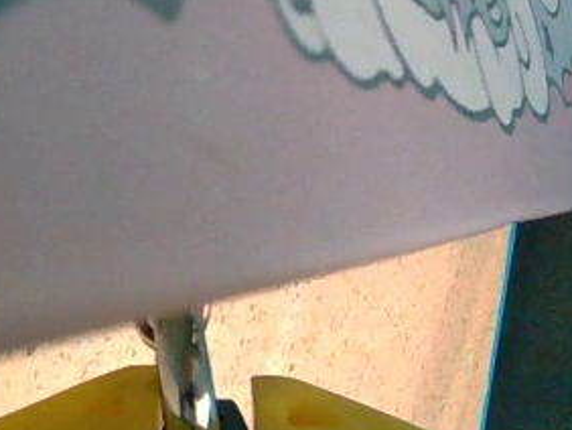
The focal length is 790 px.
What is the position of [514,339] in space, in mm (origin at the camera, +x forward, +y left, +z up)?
(676, -182, -99)

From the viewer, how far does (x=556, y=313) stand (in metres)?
0.659

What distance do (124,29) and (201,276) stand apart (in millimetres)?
16

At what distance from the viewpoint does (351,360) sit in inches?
14.34

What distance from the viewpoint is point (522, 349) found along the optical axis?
67.4 cm

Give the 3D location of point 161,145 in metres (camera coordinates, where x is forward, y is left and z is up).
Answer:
(0.047, 0.008, 0.004)

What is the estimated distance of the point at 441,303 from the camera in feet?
1.556

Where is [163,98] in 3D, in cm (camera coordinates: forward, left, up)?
(4.8, 0.8, 0.7)

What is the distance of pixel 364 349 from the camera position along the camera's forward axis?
1.231 feet

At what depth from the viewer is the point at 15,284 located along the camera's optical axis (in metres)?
0.039

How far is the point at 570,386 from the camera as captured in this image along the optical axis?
65.9 cm

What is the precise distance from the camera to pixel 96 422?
0.078 metres

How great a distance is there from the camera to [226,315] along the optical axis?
0.256m
